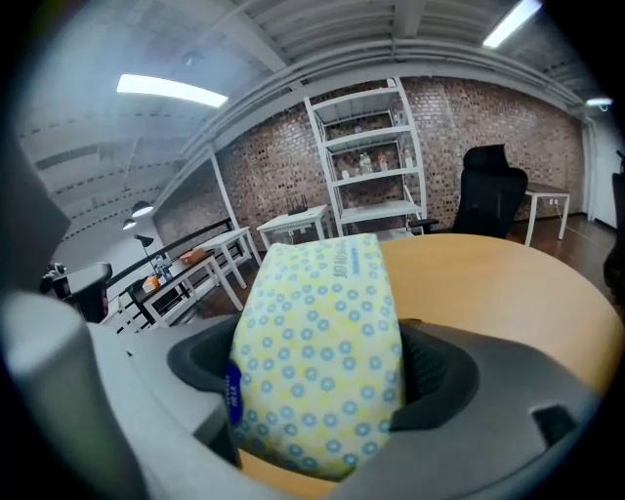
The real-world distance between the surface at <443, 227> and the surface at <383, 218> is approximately 0.96 meters.
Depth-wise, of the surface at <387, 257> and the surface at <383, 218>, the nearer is the surface at <387, 257>.
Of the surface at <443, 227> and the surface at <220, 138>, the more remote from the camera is the surface at <220, 138>.
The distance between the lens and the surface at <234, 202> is 2.66 meters.
